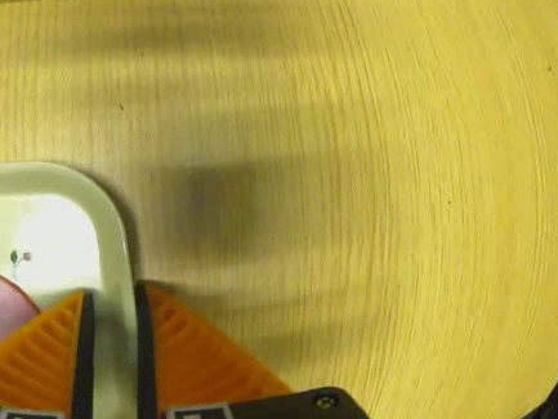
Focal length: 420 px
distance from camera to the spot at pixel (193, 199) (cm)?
It's about 14.8cm away.
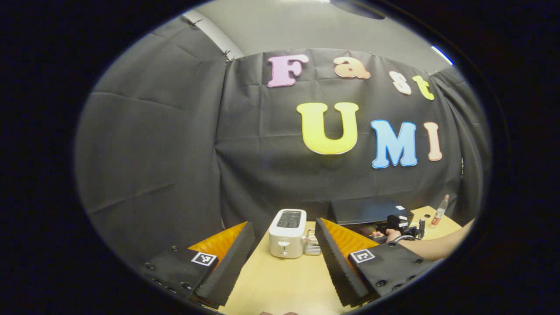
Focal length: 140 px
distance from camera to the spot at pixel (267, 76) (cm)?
It's about 79.6cm away.
